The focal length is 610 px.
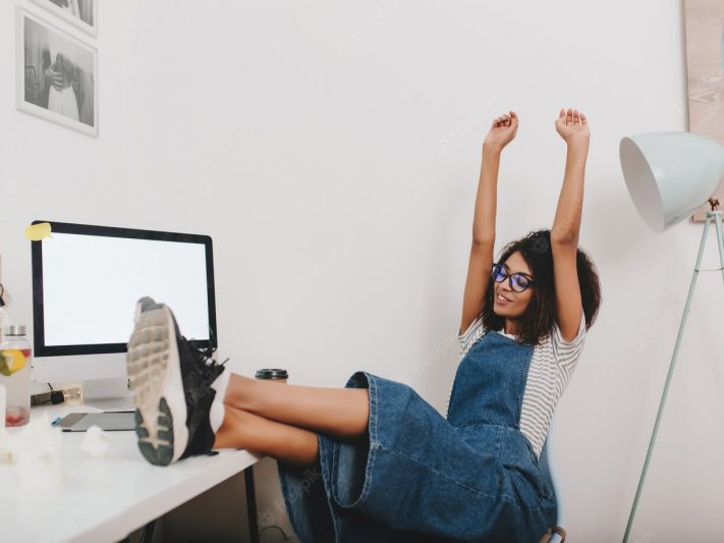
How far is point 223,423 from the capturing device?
40.3 inches

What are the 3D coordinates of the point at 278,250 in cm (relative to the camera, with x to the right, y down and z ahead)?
(-28, -7, 207)

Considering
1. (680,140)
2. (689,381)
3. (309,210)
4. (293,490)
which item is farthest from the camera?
(309,210)

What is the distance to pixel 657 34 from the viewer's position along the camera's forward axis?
1.79 metres

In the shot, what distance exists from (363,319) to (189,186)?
2.59 ft

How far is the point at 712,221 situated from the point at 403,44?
1087 millimetres

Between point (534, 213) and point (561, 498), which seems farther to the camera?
point (534, 213)

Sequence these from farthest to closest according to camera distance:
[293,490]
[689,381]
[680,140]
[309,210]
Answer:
[309,210] > [689,381] > [680,140] > [293,490]

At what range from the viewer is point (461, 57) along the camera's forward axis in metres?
1.96

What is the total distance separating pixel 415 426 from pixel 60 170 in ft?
4.78

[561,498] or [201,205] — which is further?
[201,205]

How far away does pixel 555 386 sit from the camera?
1.45 m

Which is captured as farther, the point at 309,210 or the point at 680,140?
the point at 309,210

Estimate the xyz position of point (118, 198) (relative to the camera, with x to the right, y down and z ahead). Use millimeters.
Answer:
(-863, -260, 2177)

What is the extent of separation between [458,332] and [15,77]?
58.3 inches

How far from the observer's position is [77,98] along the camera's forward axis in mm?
2001

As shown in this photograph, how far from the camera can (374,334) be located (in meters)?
1.97

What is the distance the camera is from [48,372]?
4.55 feet

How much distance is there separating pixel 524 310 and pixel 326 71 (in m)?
1.08

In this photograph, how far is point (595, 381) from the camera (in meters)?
1.80

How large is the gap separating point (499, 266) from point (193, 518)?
4.51 feet

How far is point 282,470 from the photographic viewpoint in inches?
44.9

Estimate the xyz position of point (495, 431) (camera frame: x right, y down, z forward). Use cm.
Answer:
(29, 35, 131)
